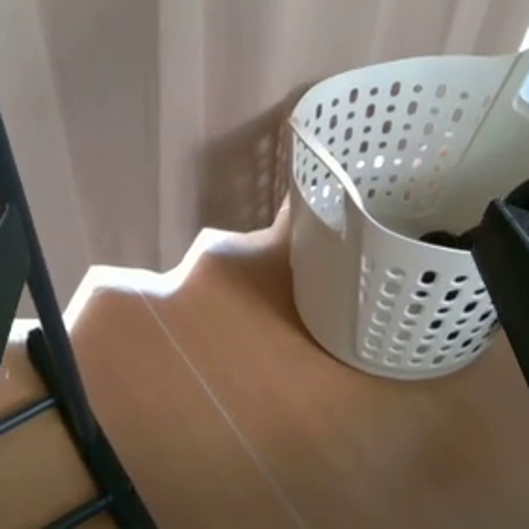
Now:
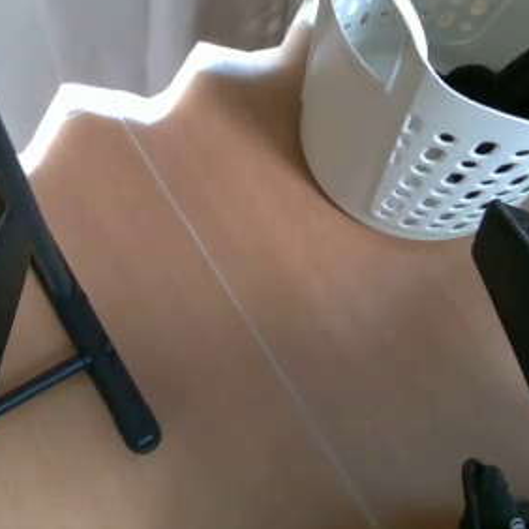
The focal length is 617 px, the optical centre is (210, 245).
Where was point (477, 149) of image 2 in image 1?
[422, 278]
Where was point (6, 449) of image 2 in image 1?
out of view
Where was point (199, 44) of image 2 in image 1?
[204, 229]
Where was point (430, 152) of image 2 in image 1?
[388, 287]
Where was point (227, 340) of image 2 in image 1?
[238, 479]
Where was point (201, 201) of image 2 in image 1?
[210, 357]
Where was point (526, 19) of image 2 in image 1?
[470, 191]
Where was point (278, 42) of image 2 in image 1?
[269, 223]
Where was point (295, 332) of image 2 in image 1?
[301, 469]
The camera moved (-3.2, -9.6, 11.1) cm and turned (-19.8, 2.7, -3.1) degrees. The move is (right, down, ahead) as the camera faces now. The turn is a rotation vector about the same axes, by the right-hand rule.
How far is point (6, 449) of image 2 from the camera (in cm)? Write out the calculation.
In image 1: out of view, so can't triangulate
Depth by eye ≈ 67.4 cm
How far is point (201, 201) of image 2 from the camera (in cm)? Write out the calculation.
In image 1: (210, 357)
Lens distortion: small
With the camera's turn undone = (210, 357) rotated by (19.8, -2.7, 3.1) degrees = (180, 141)
Disparity in y = 141 − 201 = -60 px
Pixels from centre = 141 − 245 = -104 px
Depth = (focal length × move down − pixels from centre × move ahead) ÷ disparity = (617 × (-9.6) − (-104) × 11.1) ÷ (-60) = (-5923.2 − (-1154.4)) ÷ (-60) = -4768.8 ÷ (-60) = 79.5 cm
